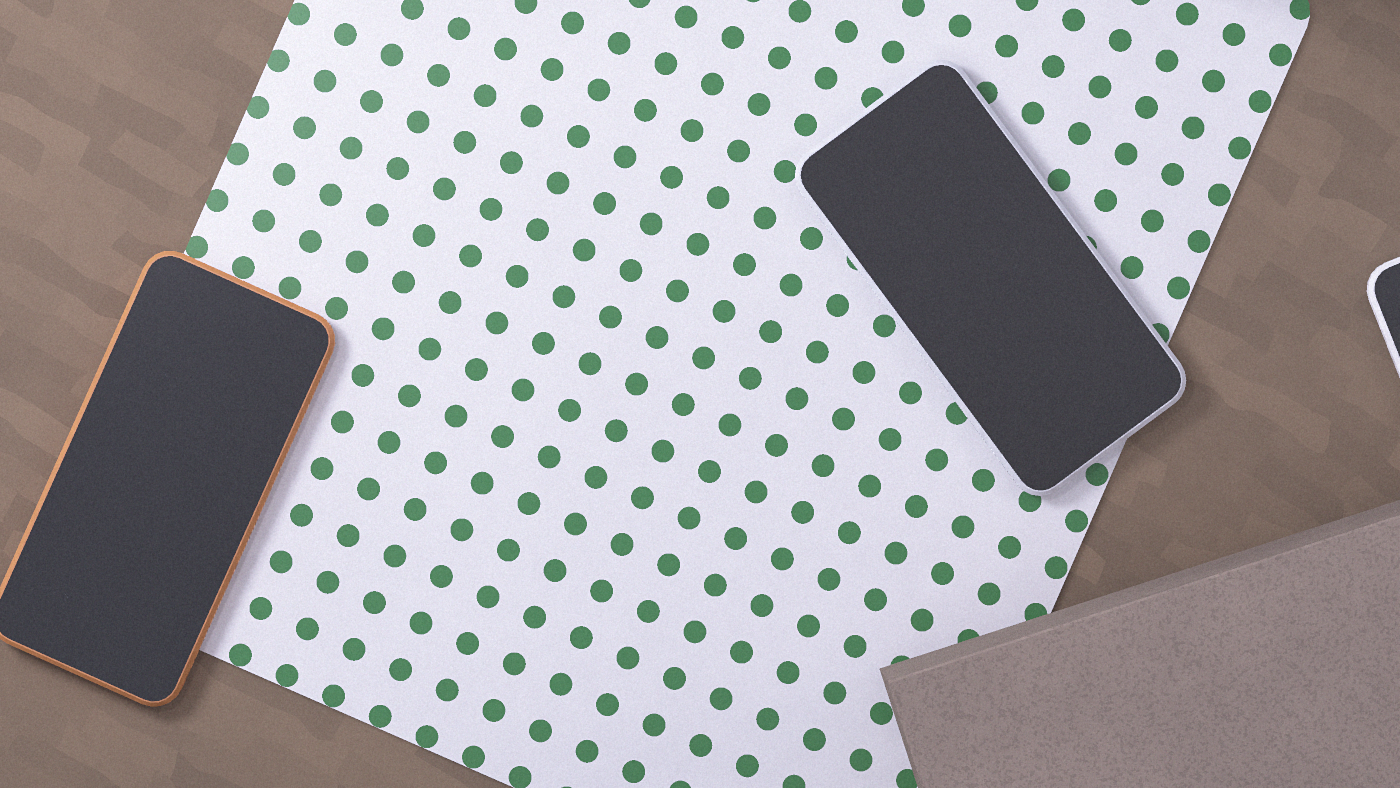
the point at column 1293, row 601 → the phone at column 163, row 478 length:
0.42m
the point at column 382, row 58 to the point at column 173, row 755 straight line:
0.27m
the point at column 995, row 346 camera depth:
2.00m
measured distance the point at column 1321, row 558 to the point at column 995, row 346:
0.16m
